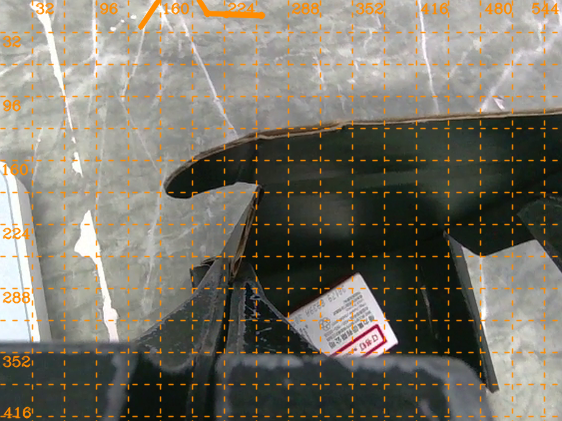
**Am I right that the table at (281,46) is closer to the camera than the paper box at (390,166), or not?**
no

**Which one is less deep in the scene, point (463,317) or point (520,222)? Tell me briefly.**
The nearer one is point (520,222).

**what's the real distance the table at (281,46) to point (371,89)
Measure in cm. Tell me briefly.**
I'd say 6 cm.

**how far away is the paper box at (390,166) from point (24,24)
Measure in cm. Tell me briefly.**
Just about 20 cm.

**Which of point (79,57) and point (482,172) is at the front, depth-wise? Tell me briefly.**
Point (482,172), it seems.

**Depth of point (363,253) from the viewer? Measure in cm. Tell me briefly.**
Close to 22 cm.

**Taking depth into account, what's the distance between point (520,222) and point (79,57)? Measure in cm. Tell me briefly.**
Around 21 cm.

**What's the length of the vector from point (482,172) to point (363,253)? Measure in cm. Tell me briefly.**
Approximately 9 cm.

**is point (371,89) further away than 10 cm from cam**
yes

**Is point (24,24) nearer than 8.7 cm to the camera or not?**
no

